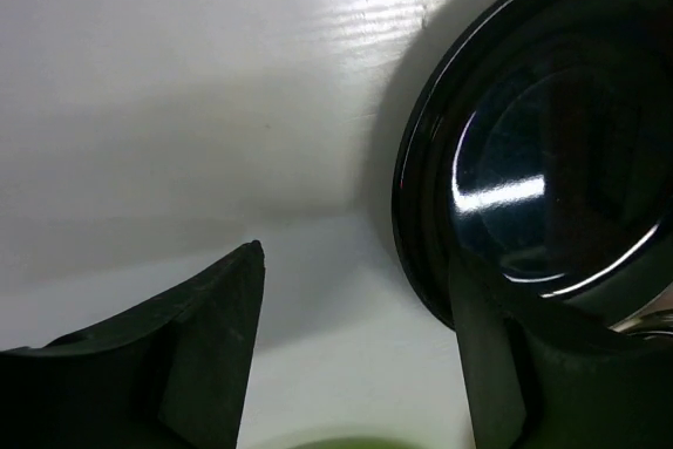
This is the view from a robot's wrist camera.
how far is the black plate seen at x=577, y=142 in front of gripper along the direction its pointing The black plate seen at x=577, y=142 is 1.8 inches ahead.
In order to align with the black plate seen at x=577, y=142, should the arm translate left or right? Looks like right.
